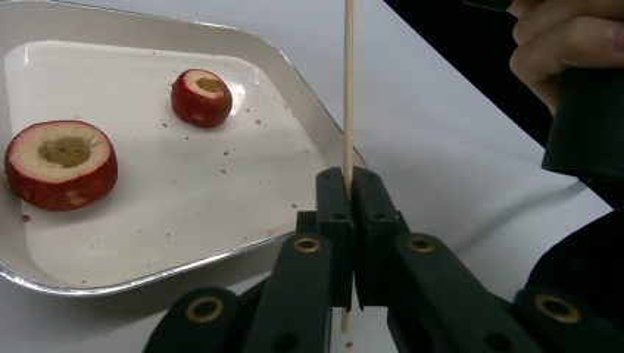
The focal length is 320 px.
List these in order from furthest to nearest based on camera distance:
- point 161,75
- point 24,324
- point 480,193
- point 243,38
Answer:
point 480,193 → point 243,38 → point 161,75 → point 24,324

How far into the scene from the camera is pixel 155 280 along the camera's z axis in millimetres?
94

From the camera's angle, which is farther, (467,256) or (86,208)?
(467,256)

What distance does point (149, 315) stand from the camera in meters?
0.103

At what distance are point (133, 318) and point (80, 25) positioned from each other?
14.8cm

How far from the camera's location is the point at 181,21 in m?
0.188

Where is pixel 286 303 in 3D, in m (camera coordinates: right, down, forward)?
(-0.004, 0.020, 0.049)

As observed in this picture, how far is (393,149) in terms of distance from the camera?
0.236 m

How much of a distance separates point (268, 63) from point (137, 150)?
0.377ft

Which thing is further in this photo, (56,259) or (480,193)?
(480,193)

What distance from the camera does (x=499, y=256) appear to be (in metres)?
0.206

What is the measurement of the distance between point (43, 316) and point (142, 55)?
141 millimetres

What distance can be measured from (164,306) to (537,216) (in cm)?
28.4

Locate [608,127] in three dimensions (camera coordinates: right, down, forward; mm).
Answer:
(90, -15, 97)

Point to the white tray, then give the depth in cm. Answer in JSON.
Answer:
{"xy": [287, 66], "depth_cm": 21.2}

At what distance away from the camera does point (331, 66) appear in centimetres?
28.1

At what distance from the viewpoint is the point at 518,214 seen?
0.253 metres

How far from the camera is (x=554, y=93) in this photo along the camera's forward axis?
0.117 m
